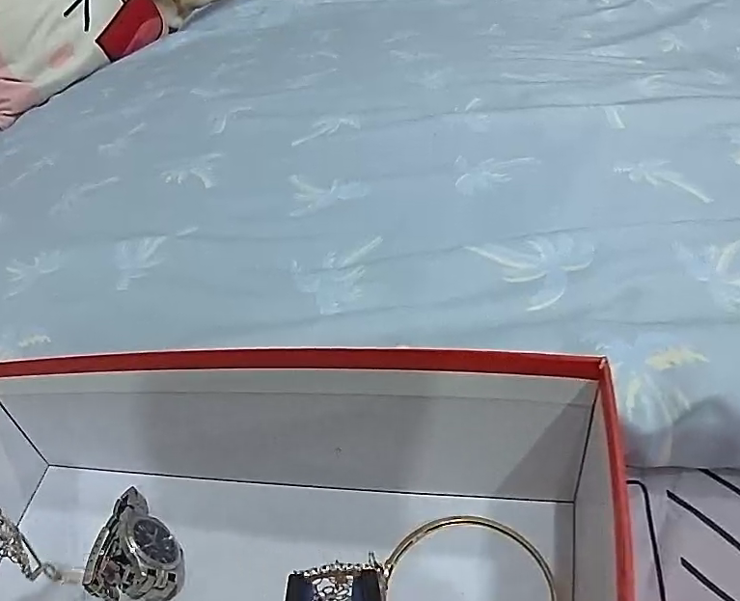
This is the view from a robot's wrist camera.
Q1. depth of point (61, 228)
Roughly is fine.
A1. roughly 34 centimetres

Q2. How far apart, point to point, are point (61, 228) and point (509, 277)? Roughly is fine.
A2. roughly 27 centimetres

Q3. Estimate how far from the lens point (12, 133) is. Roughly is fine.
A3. roughly 59 centimetres

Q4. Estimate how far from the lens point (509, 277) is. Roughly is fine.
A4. roughly 23 centimetres

